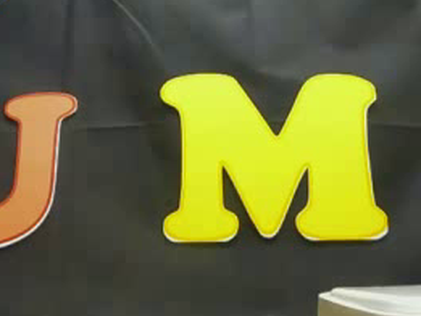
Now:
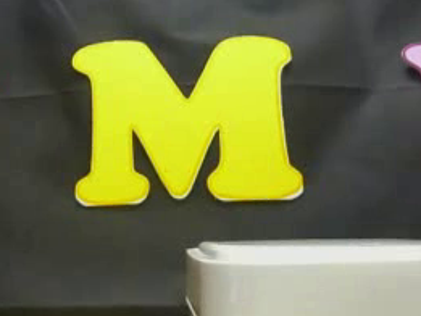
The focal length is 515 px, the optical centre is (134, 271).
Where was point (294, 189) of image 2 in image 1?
[379, 229]
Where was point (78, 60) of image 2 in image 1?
[166, 92]
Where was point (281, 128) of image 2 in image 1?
[367, 168]
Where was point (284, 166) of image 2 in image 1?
[370, 207]
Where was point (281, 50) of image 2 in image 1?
[366, 89]
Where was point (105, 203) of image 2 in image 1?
[194, 240]
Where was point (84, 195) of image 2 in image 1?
[172, 231]
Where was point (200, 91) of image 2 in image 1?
[290, 128]
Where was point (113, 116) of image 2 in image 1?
[203, 151]
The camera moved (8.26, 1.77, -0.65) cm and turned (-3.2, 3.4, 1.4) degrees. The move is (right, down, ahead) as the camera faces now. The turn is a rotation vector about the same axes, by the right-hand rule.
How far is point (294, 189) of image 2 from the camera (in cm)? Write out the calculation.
Match in image 1: (379, 229)
Lens distortion: too large to triangulate
Estimated depth ~ 71.1 cm
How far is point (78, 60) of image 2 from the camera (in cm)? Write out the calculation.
Match in image 1: (166, 92)
Lens distortion: too large to triangulate
Estimated depth ~ 73.5 cm
